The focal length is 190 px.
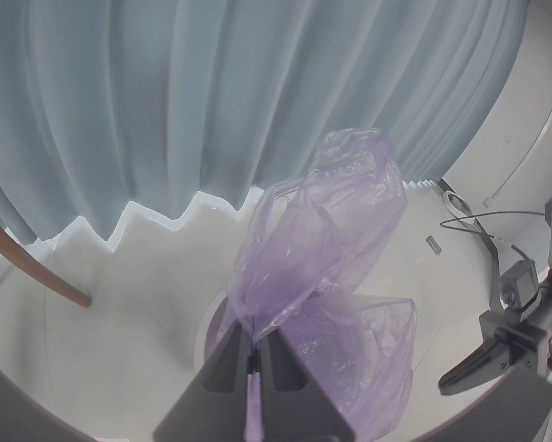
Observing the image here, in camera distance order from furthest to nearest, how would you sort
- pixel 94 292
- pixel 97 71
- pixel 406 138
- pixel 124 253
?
1. pixel 406 138
2. pixel 124 253
3. pixel 94 292
4. pixel 97 71

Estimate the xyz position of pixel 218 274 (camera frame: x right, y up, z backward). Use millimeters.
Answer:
(-143, -136, -459)

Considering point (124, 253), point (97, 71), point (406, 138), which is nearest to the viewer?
point (97, 71)

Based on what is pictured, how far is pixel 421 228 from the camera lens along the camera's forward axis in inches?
38.26

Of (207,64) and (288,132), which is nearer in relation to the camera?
(207,64)

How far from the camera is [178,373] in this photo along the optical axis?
291mm

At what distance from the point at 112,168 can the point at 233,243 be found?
14.49 inches

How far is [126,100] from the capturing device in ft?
0.825

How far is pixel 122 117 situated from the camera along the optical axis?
27.8 centimetres

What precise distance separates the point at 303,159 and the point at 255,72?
0.273m

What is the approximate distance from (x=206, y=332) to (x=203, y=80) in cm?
39.6

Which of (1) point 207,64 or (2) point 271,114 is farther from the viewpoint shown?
(2) point 271,114

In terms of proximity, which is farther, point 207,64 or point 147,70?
point 207,64

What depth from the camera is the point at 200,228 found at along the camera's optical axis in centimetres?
51.9

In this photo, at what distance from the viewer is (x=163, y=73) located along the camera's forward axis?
22.3cm

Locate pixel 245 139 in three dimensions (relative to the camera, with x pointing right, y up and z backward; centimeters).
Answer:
(-6.4, 17.8, -39.2)

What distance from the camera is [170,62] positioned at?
0.207m

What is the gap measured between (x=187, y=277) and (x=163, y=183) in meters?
0.233

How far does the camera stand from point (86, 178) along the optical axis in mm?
254

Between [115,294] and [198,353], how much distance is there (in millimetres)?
331

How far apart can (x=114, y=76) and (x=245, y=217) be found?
50.2 cm

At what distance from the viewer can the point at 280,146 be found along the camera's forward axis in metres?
0.502

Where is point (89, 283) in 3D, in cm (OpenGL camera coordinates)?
(-42.7, -15.0, -30.8)
